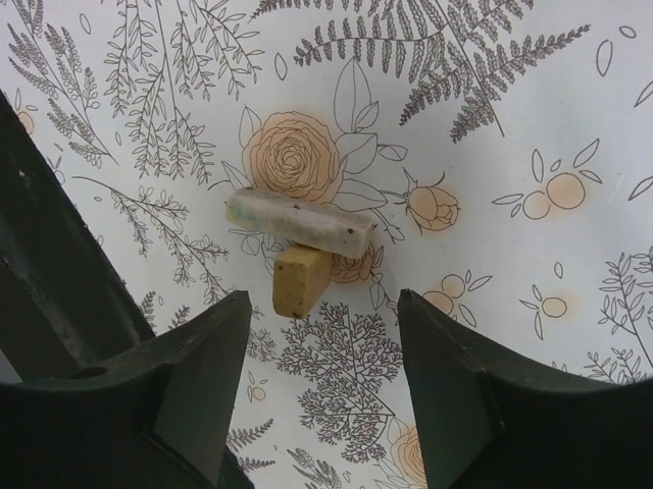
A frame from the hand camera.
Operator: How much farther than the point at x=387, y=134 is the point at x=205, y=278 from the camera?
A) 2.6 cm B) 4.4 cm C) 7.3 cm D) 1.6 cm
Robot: B
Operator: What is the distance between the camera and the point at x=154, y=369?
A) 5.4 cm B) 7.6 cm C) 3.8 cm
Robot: B
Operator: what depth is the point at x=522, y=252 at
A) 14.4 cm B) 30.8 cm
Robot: A
